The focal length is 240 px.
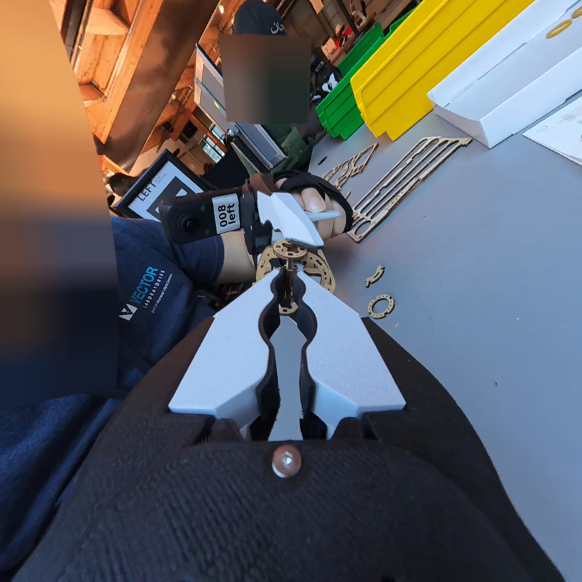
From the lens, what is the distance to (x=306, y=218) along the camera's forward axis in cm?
15.9

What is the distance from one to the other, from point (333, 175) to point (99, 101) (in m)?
5.969

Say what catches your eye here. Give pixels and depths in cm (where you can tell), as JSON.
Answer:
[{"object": "small toothed disc", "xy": [289, 252], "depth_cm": 15.5}, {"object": "assembly", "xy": [322, 267], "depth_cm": 15.9}, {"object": "small ring", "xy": [381, 306]}, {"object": "white box", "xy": [503, 94]}]

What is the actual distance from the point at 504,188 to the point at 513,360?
0.509 ft

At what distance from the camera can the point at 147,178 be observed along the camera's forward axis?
75.5 cm

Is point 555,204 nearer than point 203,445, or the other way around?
point 203,445

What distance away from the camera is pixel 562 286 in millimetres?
140

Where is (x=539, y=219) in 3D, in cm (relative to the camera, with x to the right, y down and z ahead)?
(17.4, -5.0, 17.1)

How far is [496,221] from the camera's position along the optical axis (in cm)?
19.5

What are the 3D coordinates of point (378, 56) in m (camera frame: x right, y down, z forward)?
(0.175, -0.469, 0.488)

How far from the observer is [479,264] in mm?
184

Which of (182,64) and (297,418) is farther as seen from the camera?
(182,64)

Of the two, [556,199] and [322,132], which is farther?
[322,132]

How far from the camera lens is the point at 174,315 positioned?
34.2cm

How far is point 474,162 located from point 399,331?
0.202 m

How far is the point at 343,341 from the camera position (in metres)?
0.084

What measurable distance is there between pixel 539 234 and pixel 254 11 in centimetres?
96.6

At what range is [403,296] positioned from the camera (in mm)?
217
